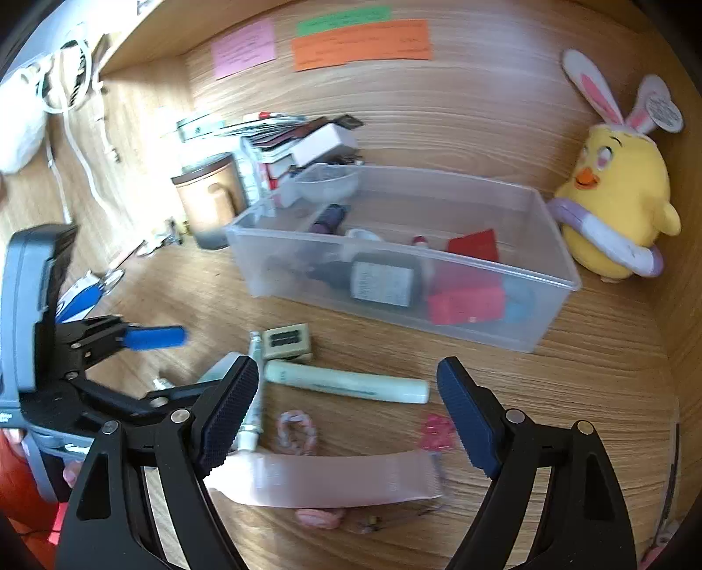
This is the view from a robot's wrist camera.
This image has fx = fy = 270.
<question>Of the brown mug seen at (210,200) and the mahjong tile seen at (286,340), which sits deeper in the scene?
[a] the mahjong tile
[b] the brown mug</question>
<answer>b</answer>
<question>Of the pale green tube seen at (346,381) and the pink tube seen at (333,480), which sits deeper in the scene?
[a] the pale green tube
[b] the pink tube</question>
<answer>a</answer>
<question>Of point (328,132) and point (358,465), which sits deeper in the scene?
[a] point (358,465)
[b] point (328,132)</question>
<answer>b</answer>
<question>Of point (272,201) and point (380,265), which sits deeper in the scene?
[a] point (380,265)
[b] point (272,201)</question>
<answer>b</answer>
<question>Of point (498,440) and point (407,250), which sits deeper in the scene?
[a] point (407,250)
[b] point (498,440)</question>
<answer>a</answer>
